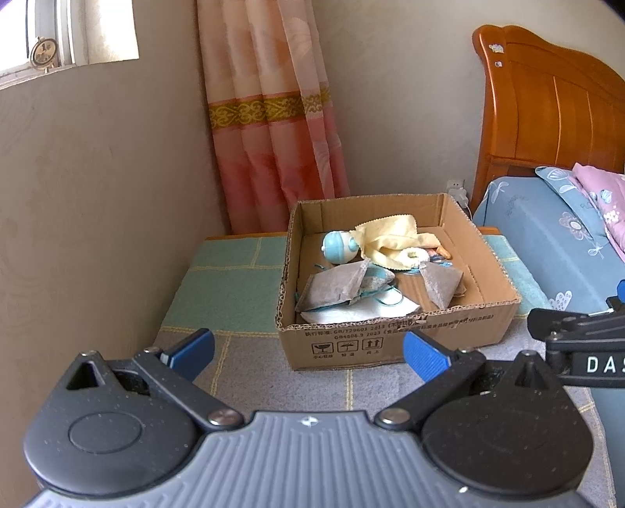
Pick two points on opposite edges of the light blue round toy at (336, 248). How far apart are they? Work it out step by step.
True span ≈ 4.6 cm
Edges: (323, 255), (354, 239)
Span in pixels = √((354 - 323)² + (255 - 239)²) = 35 px
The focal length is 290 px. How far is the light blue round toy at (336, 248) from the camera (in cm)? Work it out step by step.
Distance from the camera = focal length × true span / span in pixels = 290 × 4.6 / 35 = 38.1 cm
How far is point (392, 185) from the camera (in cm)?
115.2
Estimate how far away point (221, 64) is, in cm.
54.3
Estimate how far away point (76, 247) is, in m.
0.237
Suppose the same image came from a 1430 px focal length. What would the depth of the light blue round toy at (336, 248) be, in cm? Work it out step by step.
Distance from the camera = focal length × true span / span in pixels = 1430 × 4.6 / 35 = 187.9 cm
